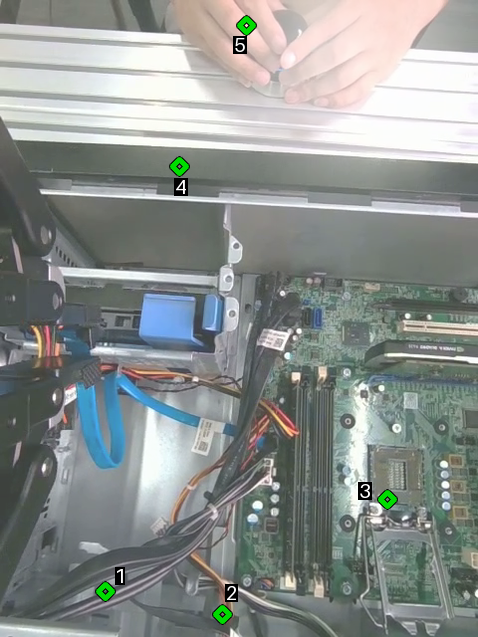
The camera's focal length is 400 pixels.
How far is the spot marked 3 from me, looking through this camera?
29.8 centimetres
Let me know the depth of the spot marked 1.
20.4 centimetres
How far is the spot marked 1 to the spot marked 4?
22.3 centimetres
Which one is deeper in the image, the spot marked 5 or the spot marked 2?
The spot marked 5
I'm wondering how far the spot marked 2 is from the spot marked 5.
47.7 centimetres
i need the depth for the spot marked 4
19.6 centimetres
